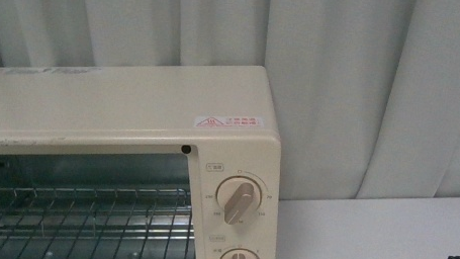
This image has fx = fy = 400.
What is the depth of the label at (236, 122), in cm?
31.8
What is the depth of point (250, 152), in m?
0.302
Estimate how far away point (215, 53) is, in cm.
46.5
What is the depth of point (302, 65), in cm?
46.6
